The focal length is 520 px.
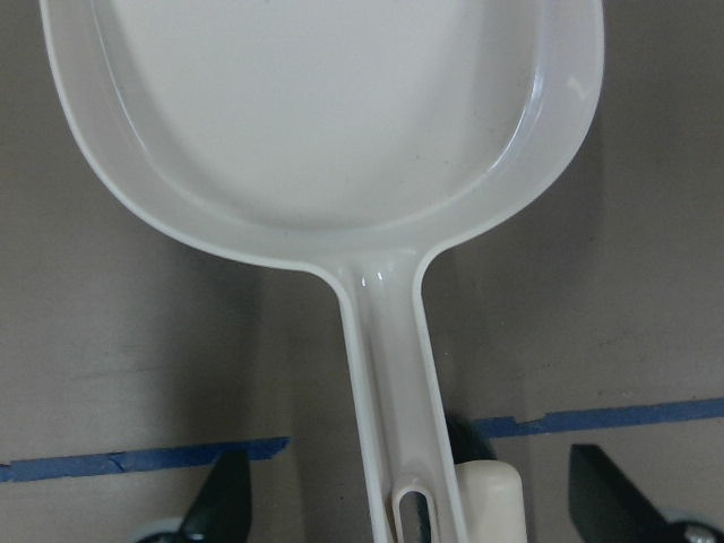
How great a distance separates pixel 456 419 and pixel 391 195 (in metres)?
0.115

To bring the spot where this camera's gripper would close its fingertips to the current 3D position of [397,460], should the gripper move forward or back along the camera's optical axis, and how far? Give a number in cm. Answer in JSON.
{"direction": "forward", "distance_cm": 2.0}

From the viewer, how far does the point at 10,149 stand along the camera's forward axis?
0.793 ft

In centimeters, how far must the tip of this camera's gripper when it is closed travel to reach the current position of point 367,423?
2.2

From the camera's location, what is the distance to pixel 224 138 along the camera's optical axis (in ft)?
0.808

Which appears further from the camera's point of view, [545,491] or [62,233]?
[545,491]

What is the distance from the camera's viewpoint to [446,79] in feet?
0.835

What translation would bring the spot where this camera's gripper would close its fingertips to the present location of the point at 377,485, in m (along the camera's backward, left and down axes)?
(-0.015, 0.008, 0.013)

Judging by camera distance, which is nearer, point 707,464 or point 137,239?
point 137,239

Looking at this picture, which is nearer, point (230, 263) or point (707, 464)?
point (230, 263)

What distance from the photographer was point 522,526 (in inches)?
8.37

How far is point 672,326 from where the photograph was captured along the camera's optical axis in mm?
269

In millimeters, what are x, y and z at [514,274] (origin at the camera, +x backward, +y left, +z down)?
(-261, -74, 0)

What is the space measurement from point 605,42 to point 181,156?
215mm

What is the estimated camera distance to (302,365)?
0.254 meters

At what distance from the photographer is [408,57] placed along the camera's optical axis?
25.3 cm

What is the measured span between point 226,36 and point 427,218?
127mm

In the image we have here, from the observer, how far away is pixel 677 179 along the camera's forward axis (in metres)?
0.267

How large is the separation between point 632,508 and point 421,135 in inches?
7.33

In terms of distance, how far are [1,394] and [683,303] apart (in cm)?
33.6

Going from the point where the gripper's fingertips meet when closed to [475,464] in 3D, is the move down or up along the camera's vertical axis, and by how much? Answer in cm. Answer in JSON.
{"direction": "down", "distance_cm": 2.0}

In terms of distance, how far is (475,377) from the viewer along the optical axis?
261 millimetres

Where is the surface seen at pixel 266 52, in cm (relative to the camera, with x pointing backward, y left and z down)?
(-24.7, 4.6, -10.4)

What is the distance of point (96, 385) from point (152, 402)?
0.088 feet

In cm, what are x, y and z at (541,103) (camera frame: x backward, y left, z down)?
(-24.9, -8.3, -8.1)
